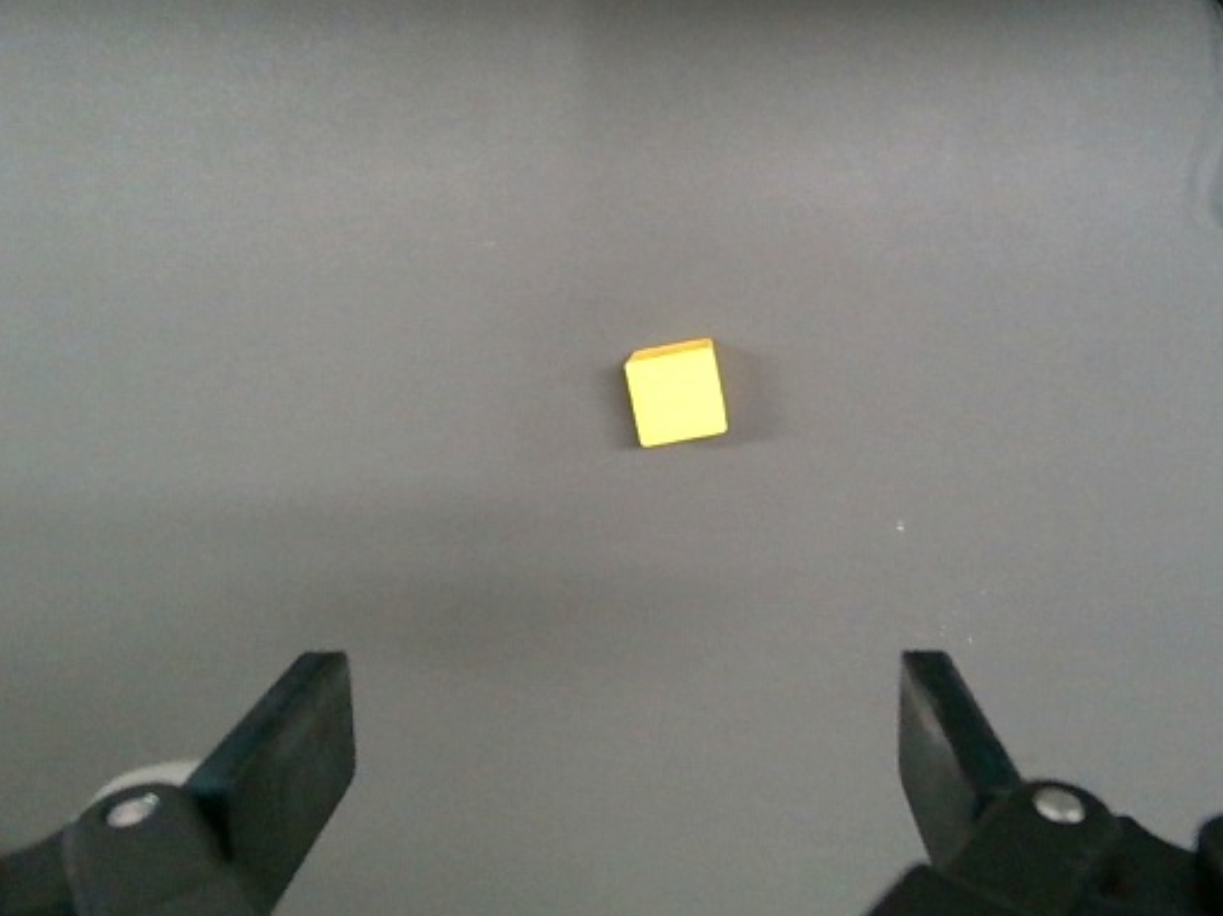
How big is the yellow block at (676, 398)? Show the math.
True size ≈ 5.4 cm
Endpoints: (667, 347), (684, 440)
Size in pixels = √((684 − 667)² + (440 − 347)²) = 95 px
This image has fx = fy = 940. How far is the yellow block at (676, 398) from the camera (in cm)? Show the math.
Depth = focal length × true size / size in pixels = 940 × 5.4 / 95 = 53.4 cm
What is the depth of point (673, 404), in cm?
53.5
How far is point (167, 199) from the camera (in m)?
0.58
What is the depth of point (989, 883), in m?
0.09
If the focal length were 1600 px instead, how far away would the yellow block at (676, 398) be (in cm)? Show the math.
Depth = focal length × true size / size in pixels = 1600 × 5.4 / 95 = 90.9 cm
